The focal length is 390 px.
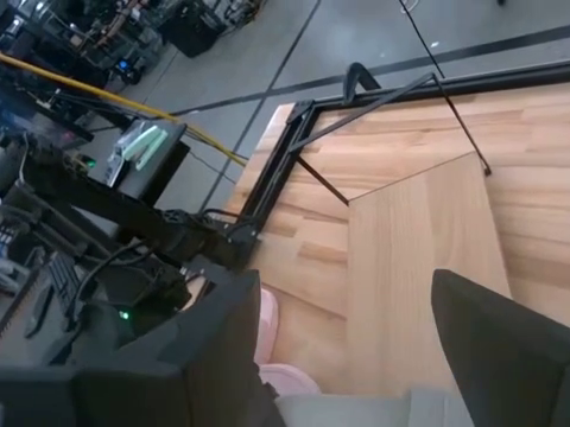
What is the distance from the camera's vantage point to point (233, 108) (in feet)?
11.94

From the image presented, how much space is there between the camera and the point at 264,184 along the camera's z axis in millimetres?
849

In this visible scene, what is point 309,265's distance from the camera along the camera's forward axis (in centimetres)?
65.2

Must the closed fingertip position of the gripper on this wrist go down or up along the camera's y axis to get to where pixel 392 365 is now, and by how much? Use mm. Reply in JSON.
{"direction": "down", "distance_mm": 150}

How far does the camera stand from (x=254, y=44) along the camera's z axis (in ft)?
13.51

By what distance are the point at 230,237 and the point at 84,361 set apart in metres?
0.43

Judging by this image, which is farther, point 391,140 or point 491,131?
point 391,140

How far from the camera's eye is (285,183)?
822 millimetres

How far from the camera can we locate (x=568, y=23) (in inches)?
59.11

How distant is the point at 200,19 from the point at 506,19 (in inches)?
174.39

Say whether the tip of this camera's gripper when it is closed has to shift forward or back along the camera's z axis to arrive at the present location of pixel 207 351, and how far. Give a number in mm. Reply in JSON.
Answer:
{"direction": "back", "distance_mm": 43}

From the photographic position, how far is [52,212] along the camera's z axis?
1.488 ft

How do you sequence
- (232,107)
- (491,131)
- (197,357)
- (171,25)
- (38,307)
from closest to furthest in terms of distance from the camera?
1. (197,357)
2. (491,131)
3. (38,307)
4. (232,107)
5. (171,25)

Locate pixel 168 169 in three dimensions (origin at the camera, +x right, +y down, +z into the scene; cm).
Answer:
(-29.6, -11.4, 100.9)

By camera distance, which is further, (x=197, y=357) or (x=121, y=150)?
(x=121, y=150)

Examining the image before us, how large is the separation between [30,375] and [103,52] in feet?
21.07

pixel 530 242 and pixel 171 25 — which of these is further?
pixel 171 25

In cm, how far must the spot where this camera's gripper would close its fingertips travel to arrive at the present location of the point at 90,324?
34.5

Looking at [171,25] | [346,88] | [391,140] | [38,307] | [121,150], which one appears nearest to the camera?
[391,140]

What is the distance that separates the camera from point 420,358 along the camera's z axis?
39.8 cm

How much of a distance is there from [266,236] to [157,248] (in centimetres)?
21.1

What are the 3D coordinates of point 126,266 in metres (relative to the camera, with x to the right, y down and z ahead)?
(-0.180, 0.060, 0.453)

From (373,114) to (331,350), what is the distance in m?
0.44

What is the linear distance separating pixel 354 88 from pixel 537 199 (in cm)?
44.4

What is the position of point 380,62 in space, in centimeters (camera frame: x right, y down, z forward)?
(59.2, -93.4, 233.5)

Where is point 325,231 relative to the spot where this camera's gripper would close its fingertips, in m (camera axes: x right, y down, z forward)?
(0.053, 0.012, 0.555)

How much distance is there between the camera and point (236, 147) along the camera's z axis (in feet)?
10.48
